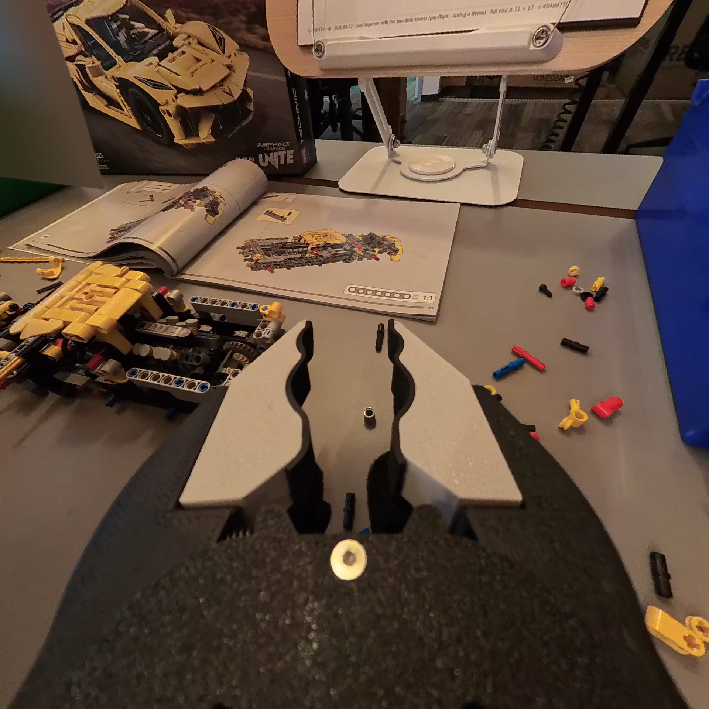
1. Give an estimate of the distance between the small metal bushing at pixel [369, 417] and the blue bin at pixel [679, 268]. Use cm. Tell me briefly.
Just about 23.6 centimetres.
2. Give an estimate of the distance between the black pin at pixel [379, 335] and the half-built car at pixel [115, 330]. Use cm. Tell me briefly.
Just about 17.2 centimetres.
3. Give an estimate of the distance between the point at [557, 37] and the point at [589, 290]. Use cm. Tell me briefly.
Just about 19.1 centimetres.
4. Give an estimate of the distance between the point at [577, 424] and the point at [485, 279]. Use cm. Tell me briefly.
Just about 14.2 centimetres.
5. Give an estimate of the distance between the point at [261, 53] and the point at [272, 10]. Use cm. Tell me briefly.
Just about 5.1 centimetres.
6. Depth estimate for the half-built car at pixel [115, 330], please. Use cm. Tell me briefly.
About 18.3 centimetres from the camera.
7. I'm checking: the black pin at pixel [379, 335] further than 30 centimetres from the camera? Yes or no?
No
